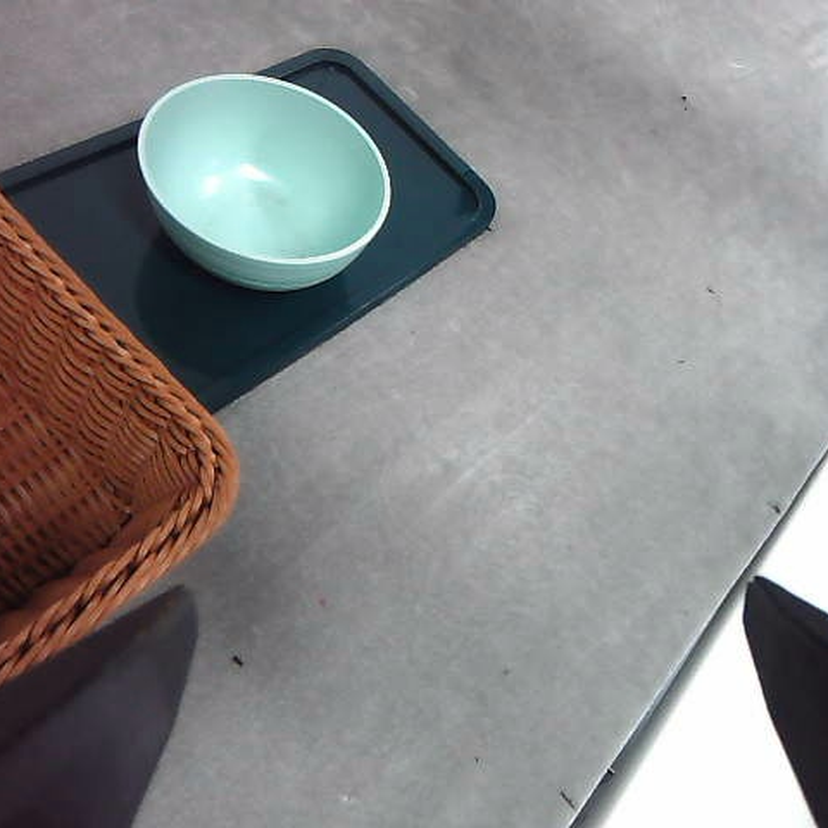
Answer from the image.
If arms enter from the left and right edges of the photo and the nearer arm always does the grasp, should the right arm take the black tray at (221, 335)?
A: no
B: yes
A
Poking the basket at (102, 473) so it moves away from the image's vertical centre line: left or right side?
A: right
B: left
A
